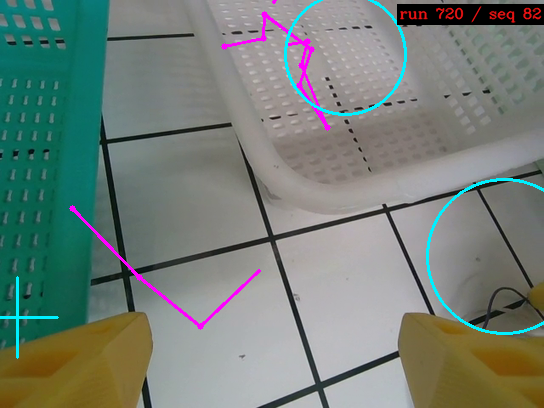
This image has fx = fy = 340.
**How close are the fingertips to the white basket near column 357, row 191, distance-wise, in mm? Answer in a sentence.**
The white basket near column 357, row 191 is 74 mm away.

